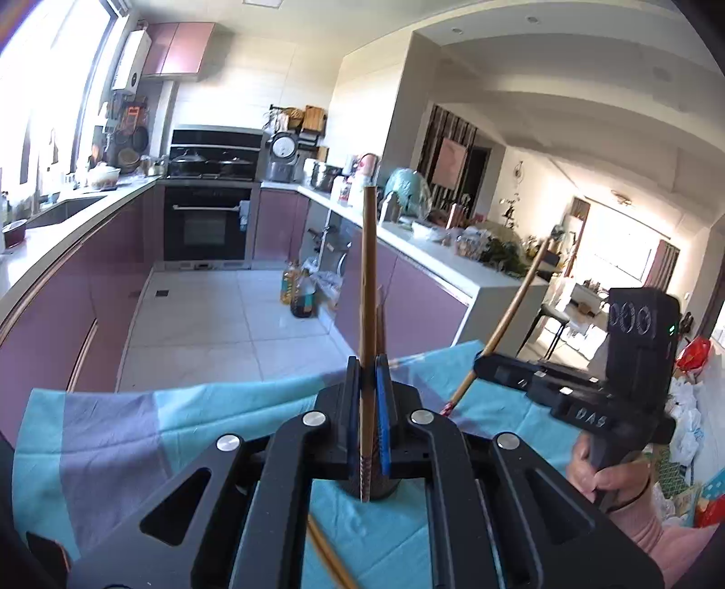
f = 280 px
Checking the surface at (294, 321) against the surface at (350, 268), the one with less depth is the surface at (350, 268).
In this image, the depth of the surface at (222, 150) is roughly 198 cm.
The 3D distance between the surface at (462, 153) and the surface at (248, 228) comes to 315 cm.
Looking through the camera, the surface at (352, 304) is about 149 cm away.
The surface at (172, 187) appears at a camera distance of 167 cm.
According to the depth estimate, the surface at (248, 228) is 215 cm from the camera.
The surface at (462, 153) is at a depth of 355 cm.
